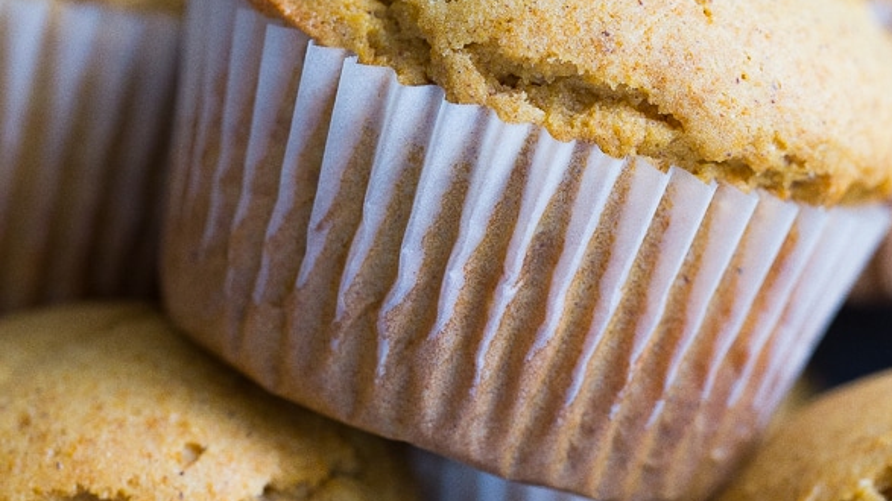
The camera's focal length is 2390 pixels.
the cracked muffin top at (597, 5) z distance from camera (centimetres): 21
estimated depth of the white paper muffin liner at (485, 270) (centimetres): 22
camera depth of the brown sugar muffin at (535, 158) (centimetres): 21
